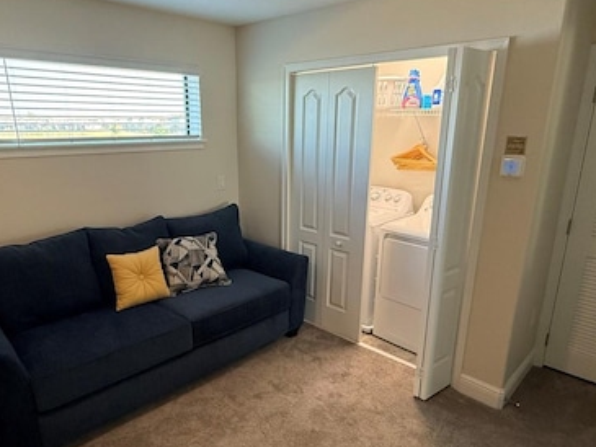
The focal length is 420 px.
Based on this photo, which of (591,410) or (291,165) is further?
(291,165)

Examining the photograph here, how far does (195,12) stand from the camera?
9.72 feet

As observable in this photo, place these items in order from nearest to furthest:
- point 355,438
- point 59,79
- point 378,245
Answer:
point 355,438, point 59,79, point 378,245

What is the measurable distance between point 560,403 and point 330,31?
2723 mm

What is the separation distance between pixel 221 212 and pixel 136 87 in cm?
110

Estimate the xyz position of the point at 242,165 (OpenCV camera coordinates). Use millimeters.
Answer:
(-497, -498, 3644)

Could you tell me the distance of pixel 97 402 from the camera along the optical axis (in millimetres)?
2033

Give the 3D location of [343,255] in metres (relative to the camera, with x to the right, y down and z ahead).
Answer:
(0.33, 0.24, 3.11)

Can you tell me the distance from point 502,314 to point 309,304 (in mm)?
1465

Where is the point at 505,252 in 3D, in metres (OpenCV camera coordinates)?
(1.12, 0.16, 2.33)

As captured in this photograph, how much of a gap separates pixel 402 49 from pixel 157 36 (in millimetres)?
1703

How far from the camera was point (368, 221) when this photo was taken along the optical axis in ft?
9.76

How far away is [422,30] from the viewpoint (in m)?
2.46

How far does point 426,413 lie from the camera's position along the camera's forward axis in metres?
2.39

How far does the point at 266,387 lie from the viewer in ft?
8.37

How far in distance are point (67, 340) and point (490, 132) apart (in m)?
2.47

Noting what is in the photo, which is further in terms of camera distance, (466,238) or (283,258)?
(283,258)

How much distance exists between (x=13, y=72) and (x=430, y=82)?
9.63 ft

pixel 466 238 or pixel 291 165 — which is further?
pixel 291 165

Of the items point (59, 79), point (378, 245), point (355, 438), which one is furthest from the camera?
point (378, 245)

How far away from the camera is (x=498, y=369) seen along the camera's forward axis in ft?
7.98

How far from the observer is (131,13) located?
282cm

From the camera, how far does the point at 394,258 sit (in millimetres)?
3021
